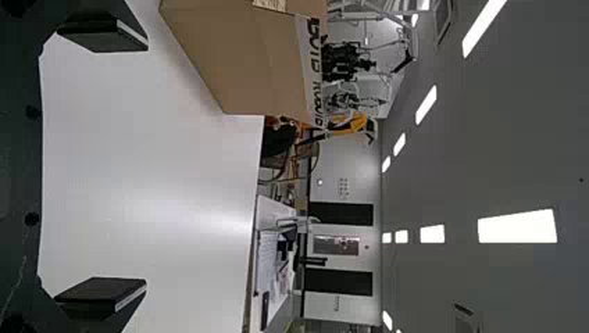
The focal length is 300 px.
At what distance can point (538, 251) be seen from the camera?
2.496 meters

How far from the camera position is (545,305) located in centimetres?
240.0

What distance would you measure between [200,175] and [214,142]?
67 mm

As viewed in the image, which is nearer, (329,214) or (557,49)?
(557,49)

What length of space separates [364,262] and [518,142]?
297.17 inches

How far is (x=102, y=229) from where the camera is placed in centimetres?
25.2

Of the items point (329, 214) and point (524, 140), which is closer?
point (524, 140)

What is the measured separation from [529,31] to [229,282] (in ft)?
11.347

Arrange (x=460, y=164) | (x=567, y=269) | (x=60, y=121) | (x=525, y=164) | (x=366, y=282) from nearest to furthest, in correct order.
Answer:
(x=60, y=121)
(x=567, y=269)
(x=525, y=164)
(x=460, y=164)
(x=366, y=282)

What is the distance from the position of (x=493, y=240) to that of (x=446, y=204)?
1.537 meters

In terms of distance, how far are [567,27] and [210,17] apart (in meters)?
3.087

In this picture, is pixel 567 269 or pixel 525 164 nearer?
pixel 567 269

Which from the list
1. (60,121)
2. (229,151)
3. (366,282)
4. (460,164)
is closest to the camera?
(60,121)

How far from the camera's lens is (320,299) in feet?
31.906

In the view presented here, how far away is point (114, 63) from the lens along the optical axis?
0.829 ft

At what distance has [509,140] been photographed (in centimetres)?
299.8

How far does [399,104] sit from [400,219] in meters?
2.983

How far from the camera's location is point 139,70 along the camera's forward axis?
0.937 feet

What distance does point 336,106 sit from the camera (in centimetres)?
424.2

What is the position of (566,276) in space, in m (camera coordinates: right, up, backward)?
(1.996, -0.823, -2.195)

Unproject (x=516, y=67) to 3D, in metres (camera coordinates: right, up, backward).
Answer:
(2.182, 0.971, -2.936)

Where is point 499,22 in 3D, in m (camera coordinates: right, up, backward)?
(2.238, 1.564, -3.257)

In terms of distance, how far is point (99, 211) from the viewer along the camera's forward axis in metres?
0.247
